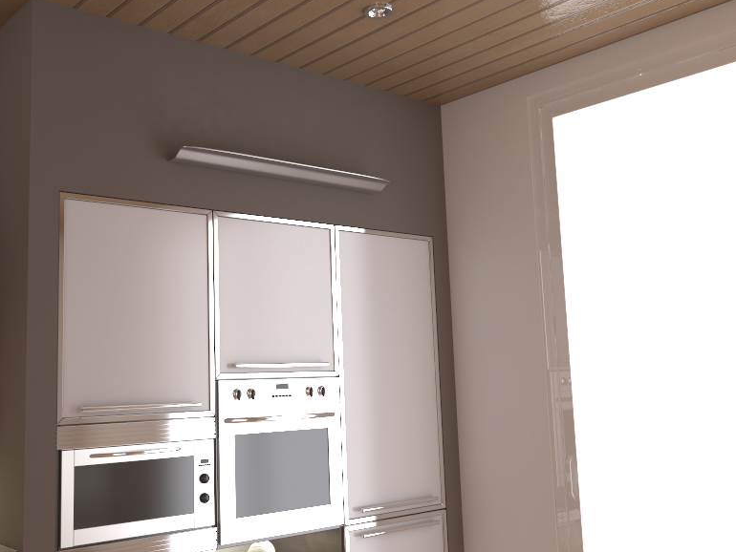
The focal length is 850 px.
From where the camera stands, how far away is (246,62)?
132 inches

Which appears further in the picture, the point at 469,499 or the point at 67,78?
the point at 469,499

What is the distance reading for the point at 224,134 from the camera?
3230 millimetres

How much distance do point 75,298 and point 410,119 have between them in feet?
6.08

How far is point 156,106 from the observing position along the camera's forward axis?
3041 mm

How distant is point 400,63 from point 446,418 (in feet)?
5.22

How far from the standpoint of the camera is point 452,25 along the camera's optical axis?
10.4 feet

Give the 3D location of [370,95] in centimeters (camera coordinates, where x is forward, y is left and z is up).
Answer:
(380, -1, 81)

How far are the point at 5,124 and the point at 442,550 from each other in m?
2.52

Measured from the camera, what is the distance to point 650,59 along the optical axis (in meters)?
3.32

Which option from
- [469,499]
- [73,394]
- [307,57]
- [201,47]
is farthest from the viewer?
[469,499]

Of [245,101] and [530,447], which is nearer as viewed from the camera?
[245,101]

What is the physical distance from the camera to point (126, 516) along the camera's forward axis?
2789mm

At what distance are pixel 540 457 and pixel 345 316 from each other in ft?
3.29

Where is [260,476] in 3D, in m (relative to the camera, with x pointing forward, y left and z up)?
(3.16, 0.40, -0.75)

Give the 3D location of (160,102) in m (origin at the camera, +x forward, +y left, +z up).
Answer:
(3.05, 0.76, 0.63)

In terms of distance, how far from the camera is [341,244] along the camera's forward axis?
3.59 meters

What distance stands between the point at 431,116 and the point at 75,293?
1.99m

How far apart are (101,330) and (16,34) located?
3.51 ft

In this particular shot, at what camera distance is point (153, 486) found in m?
2.87

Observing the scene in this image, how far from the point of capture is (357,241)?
12.0ft

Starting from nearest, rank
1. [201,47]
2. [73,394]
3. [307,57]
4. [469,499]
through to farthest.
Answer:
[73,394] → [201,47] → [307,57] → [469,499]

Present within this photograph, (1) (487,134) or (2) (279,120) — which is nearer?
(2) (279,120)
